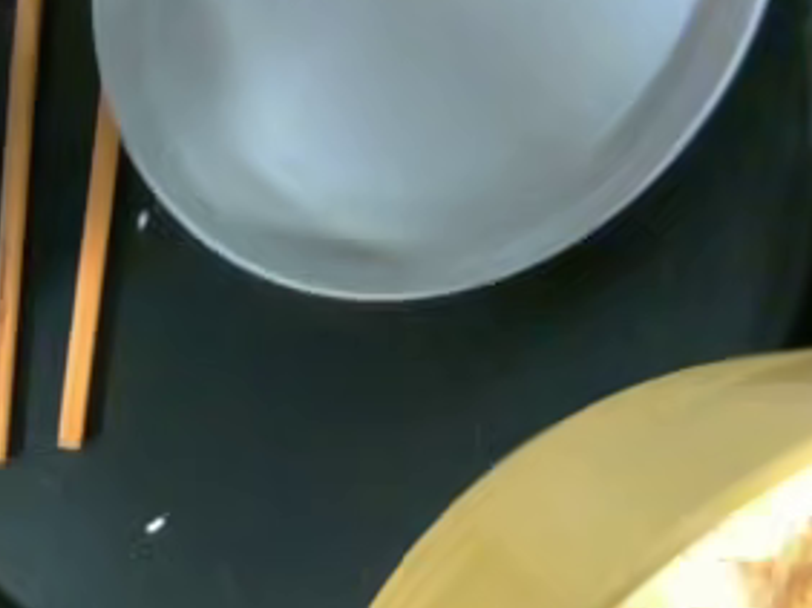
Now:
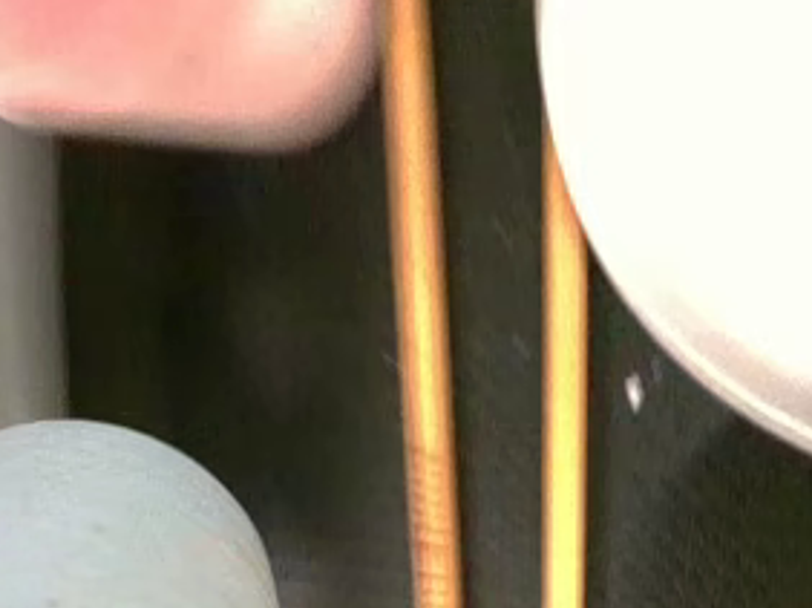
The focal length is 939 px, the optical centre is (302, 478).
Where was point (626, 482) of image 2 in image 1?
[130, 280]
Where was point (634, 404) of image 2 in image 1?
[140, 228]
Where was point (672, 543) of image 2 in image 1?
[152, 324]
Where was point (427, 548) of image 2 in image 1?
out of view
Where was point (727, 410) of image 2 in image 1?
[192, 236]
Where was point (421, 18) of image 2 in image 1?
out of view
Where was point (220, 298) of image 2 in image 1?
out of view
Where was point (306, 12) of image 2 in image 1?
out of view
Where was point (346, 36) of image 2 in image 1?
out of view
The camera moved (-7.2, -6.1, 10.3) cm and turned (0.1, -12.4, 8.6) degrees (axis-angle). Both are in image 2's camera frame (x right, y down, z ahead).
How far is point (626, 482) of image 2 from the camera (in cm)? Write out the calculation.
Match in image 1: (130, 280)
Lens distortion: small
With the camera's turn undone = (130, 280) rotated by (-0.1, 12.4, -8.6) degrees = (307, 298)
Parallax in x = 307 - 626 = -319 px
Pixels from centre = 307 - 302 = 5 px
Depth = (focal length · move right - pixels from centre · move ahead) / parallax = (939 · (-7.2) - 5 · 10.3) / (-319) = (-6760.8 - 51.5) / (-319) = -6812.3 / (-319) = 21.4 cm
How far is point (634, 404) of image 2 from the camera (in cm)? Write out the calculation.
Match in image 1: (140, 228)
Lens distortion: small
With the camera's turn undone = (140, 228) rotated by (-0.1, 12.4, -8.6) degrees = (309, 246)
Parallax in x = 309 - 634 = -325 px
Pixels from centre = 309 - 302 = 7 px
Depth = (focal length · move right - pixels from centre · move ahead) / parallax = (939 · (-7.2) - 7 · 10.3) / (-325) = (-6760.8 - 72.1) / (-325) = -6832.9 / (-325) = 21.0 cm
